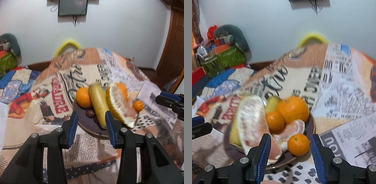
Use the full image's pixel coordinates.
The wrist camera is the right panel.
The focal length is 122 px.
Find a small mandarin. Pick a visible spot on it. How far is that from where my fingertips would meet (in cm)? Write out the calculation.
Where the fingertips would meet: pixel (290, 141), depth ≈ 12.9 cm
Small mandarin: pixel (298, 144), depth ≈ 17.1 cm
Forward = object depth − fingertip depth = 17.1 − 12.9 = 4.2 cm
Right of the fingertips ≈ 1.2 cm
Down from the fingertips ≈ 1.6 cm
Distance = √(forward² + right² + down²) = √(4.2² + 1.2² + 1.6²) = 4.7 cm
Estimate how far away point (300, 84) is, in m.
0.372
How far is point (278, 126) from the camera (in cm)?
20.1
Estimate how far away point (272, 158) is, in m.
0.170
